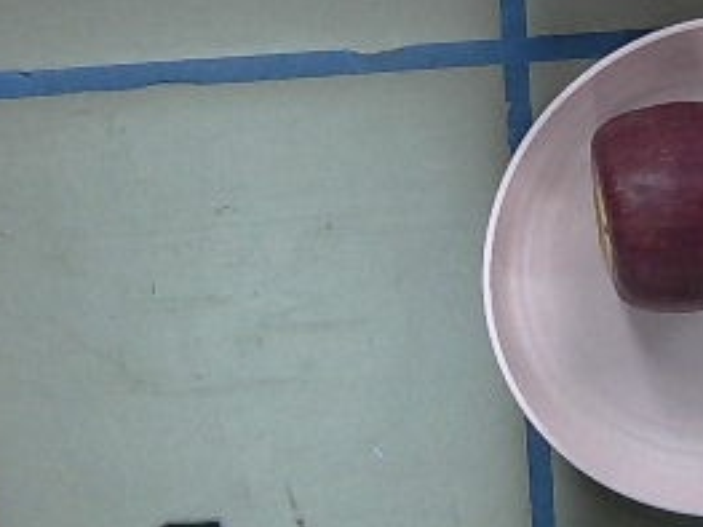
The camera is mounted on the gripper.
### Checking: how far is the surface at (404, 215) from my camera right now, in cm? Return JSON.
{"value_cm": 49.7}

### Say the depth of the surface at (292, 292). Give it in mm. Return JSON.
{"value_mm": 509}

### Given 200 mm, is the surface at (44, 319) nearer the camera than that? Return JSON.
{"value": false}

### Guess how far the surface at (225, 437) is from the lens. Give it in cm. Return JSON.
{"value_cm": 52.7}

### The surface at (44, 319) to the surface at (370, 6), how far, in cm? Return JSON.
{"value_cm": 18.2}

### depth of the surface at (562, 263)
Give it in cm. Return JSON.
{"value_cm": 48.6}

